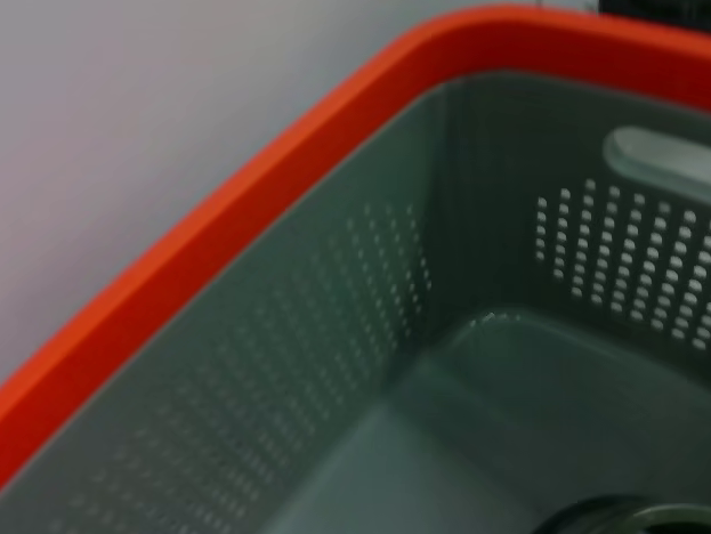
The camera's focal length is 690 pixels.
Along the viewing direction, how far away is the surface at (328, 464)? 365 millimeters
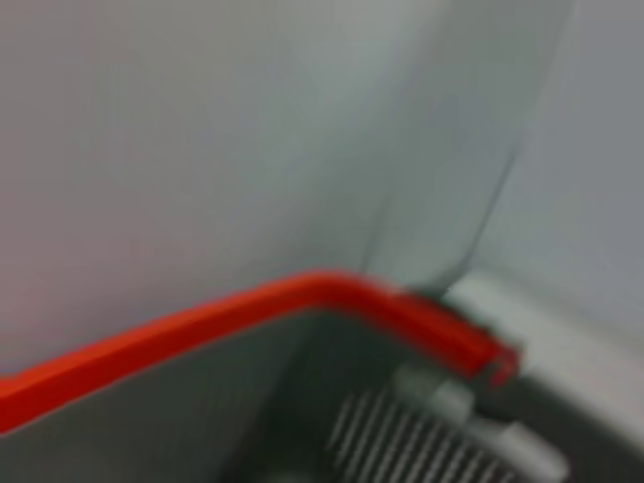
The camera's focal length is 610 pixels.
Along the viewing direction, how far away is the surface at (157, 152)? 307 millimeters
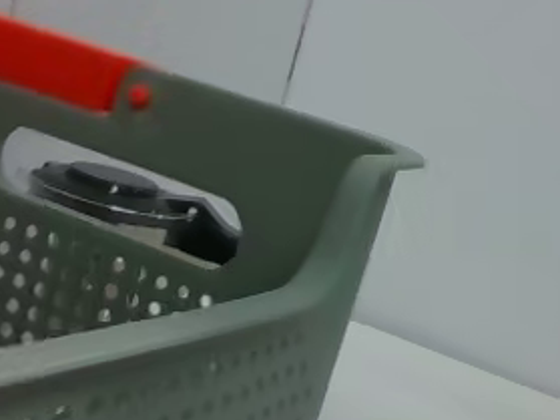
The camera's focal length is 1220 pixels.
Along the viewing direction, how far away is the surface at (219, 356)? 292 millimeters
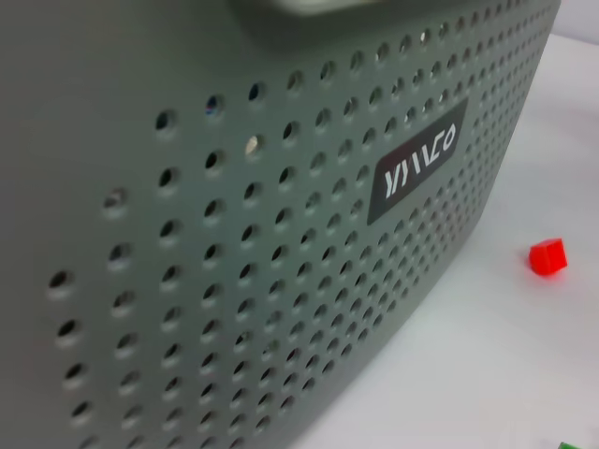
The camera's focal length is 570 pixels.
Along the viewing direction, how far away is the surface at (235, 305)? 127 millimeters
